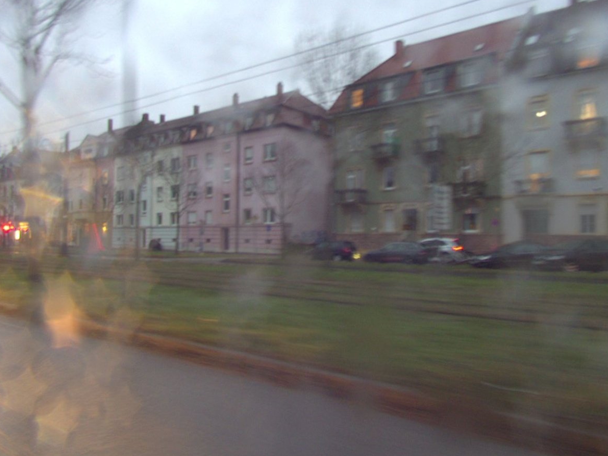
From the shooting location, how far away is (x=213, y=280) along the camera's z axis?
1657 centimetres

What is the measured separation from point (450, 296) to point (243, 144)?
43129mm

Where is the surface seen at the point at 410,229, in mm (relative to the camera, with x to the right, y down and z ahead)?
(8555, 118, 42522)

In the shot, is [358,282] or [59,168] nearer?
[358,282]

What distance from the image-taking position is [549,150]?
114 feet

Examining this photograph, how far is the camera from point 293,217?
5069 centimetres

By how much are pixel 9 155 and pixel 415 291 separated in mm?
31782

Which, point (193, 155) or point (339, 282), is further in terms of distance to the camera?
point (193, 155)

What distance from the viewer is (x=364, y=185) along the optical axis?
1723 inches

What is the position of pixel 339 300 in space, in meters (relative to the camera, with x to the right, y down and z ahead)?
(0.74, 1.50, 11.12)

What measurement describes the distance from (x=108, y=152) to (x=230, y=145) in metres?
24.8

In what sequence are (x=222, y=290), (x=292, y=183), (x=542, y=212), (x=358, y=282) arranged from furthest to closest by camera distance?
(x=292, y=183)
(x=542, y=212)
(x=358, y=282)
(x=222, y=290)

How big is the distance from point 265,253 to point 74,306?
41591 mm

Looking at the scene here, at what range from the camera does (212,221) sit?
55781 millimetres

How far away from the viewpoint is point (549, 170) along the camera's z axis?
114 feet

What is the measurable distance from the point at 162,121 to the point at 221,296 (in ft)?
208

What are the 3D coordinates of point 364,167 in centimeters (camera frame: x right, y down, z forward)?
(502, -491, 4377)

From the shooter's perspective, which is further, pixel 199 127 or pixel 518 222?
pixel 199 127

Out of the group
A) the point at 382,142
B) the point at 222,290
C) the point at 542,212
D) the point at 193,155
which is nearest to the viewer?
the point at 222,290

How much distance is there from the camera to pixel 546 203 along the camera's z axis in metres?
34.9

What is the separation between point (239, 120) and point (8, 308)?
46.7 meters

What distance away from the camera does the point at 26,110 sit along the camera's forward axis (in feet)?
38.3

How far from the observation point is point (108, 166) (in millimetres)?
69399
